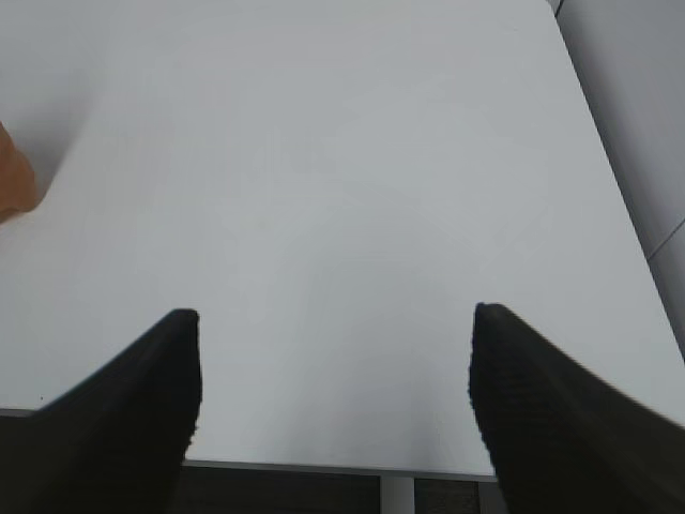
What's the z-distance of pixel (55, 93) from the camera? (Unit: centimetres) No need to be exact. Estimated at 52 cm.
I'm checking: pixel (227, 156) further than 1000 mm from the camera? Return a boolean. False
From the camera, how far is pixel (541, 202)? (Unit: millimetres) 475 mm or so.
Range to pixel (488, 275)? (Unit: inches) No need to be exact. Maybe 17 in.
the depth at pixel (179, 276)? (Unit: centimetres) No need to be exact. The camera is 41 cm from pixel (179, 276).
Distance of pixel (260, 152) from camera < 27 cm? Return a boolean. False
